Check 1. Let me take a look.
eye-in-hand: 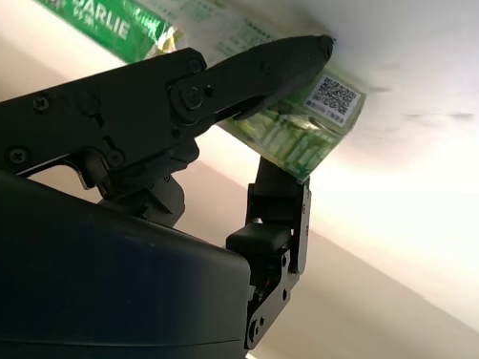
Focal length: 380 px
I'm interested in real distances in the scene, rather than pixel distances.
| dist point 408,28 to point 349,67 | 1.1 inches |
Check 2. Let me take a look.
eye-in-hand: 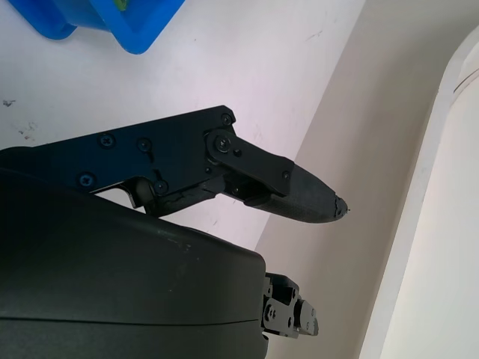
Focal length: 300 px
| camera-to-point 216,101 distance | 11.8 inches |
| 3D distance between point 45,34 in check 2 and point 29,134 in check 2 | 2.4 inches |
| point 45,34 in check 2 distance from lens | 6.9 inches |
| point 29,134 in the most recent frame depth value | 7.3 inches |
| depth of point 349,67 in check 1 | 5.5 inches |
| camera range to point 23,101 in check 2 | 7.0 inches |
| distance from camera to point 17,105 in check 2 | 6.9 inches |
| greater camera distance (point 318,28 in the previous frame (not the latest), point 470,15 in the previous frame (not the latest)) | Point 318,28 in the previous frame (not the latest) |
